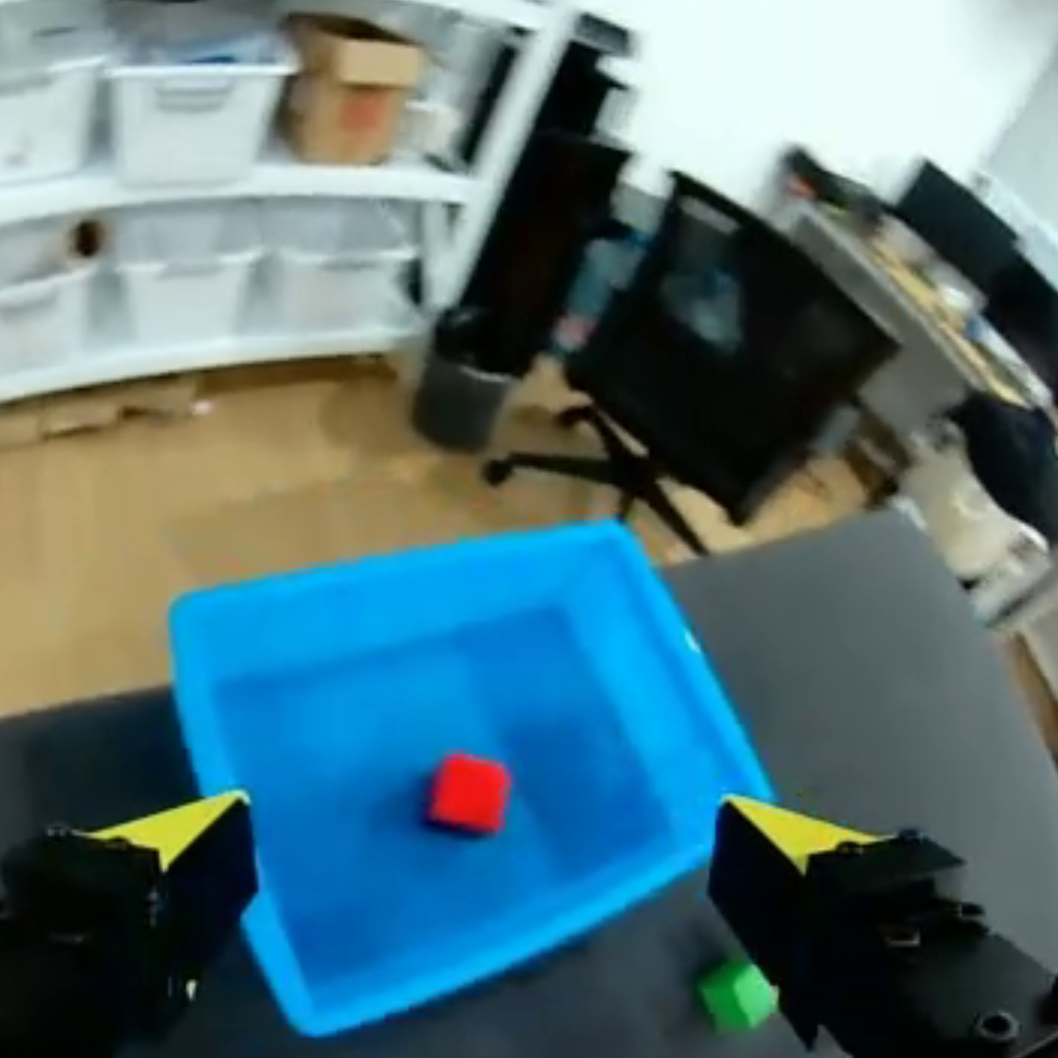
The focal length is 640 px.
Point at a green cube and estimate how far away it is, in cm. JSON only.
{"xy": [740, 999], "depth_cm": 24.2}
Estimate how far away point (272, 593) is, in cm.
24.2
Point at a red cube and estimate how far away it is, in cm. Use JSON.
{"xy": [473, 788], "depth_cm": 26.2}
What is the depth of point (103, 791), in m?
0.234
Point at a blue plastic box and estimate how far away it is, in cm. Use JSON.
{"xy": [539, 653], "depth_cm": 34.9}
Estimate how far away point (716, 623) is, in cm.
41.7
